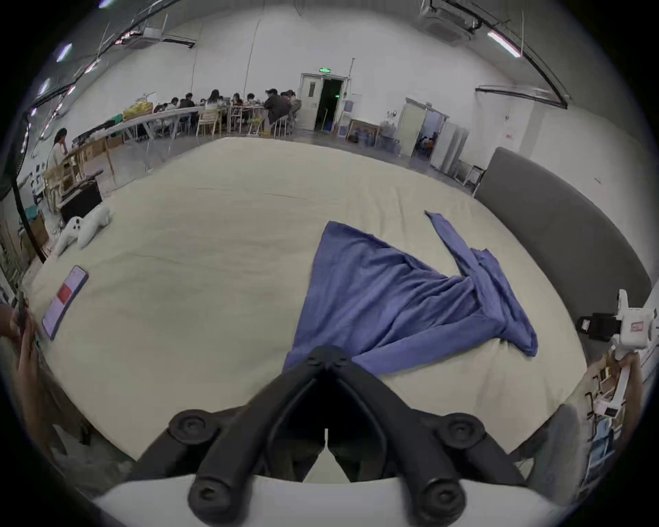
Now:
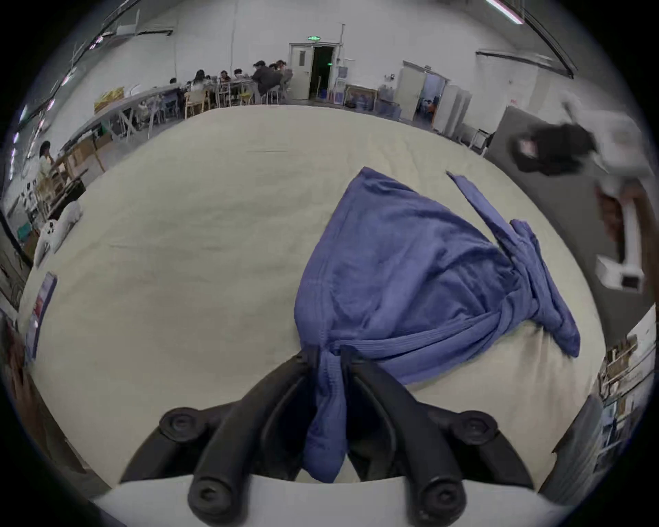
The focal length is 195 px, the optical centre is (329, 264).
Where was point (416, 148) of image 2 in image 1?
[399, 196]
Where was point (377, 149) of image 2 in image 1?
[363, 200]
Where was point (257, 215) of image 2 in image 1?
[271, 253]
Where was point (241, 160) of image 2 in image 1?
[258, 204]
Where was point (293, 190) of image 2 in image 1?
[296, 236]
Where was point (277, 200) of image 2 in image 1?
[284, 243]
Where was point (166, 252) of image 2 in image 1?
[208, 269]
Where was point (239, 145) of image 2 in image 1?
[254, 188]
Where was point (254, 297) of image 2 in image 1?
[270, 303]
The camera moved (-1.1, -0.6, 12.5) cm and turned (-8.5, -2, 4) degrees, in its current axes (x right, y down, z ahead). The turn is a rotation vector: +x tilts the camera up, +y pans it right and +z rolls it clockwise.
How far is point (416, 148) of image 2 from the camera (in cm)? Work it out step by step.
In image 1: (399, 196)
Lens distortion: too large to triangulate
Depth by eye ~ 53.3 cm
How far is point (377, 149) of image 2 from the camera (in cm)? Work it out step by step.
In image 1: (363, 200)
Lens distortion: too large to triangulate
Depth by eye ~ 43.4 cm
